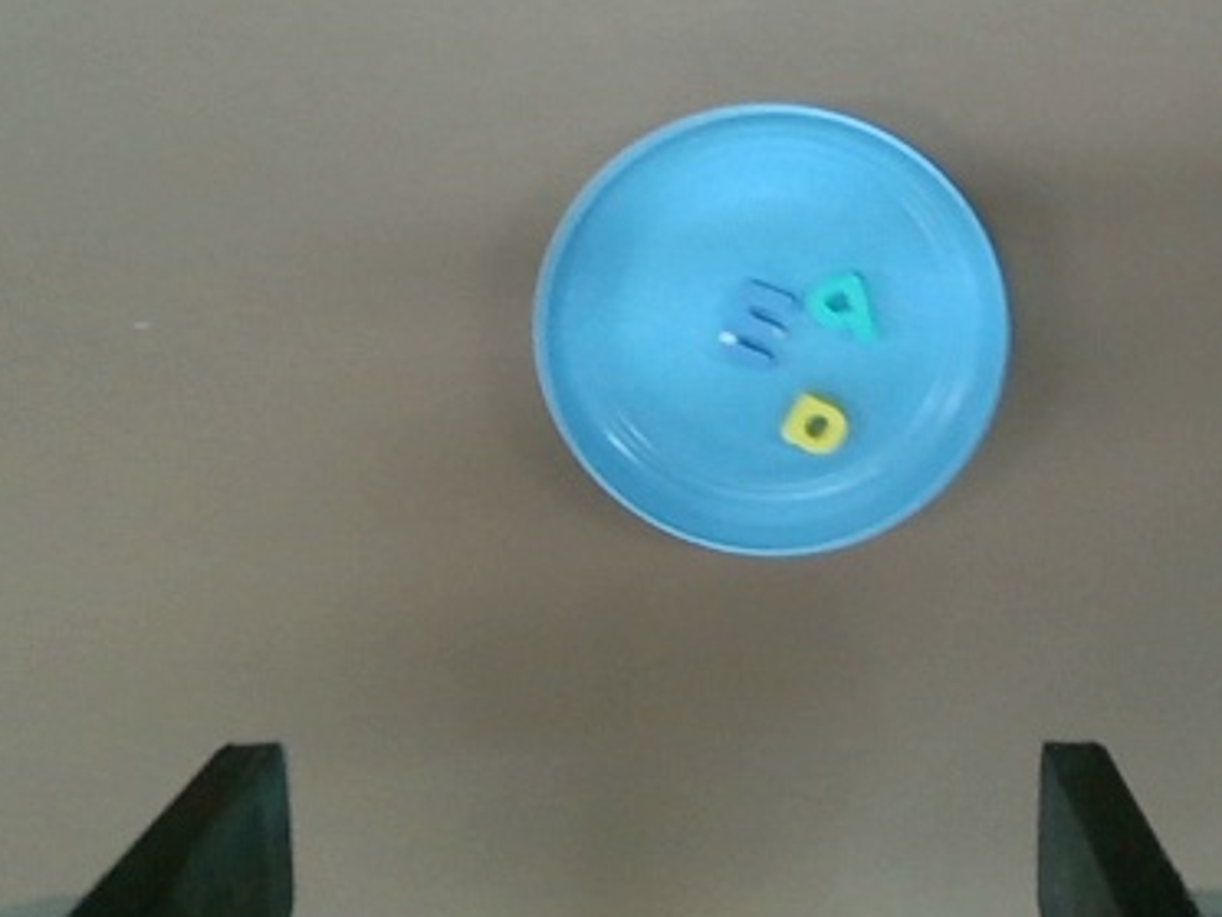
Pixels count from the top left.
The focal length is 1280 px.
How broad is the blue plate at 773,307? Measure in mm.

197

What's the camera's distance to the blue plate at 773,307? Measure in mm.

547

